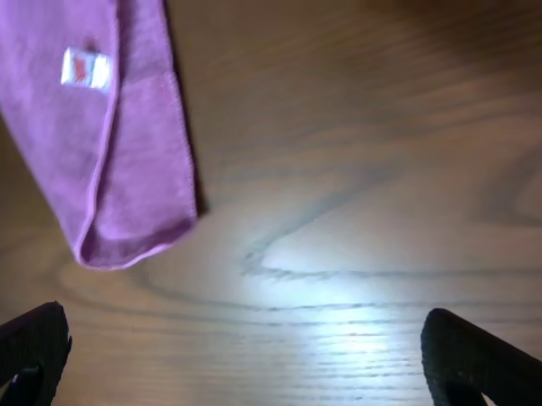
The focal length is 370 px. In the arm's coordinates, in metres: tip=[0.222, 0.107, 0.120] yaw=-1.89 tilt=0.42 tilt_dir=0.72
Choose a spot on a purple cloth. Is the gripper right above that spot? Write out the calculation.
Purple cloth: at (103, 144)
Spot straight below the gripper: (324, 214)
Offset right in the picture ~ -0.150 m
Offset up in the picture ~ 0.037 m
Picture right, in the arm's axes = (cos(yaw), sin(yaw)) = (cos(-1.89), sin(-1.89)) = (-0.314, -0.949)
Picture up, in the arm's axes = (-sin(yaw), cos(yaw)) = (0.949, -0.314)
Move = offset right * picture right + offset up * picture up = -0.150 * (-0.314, -0.949) + 0.037 * (0.949, -0.314) = (0.082, 0.131) m
Goal = tip + move = (0.222, 0.107) + (0.082, 0.131) = (0.304, 0.238) m
Distance to move = sqrt(0.082**2 + 0.131**2) = 0.155 m
Lined up (within 0.02 m)? 0.155 >= 0.02, so no
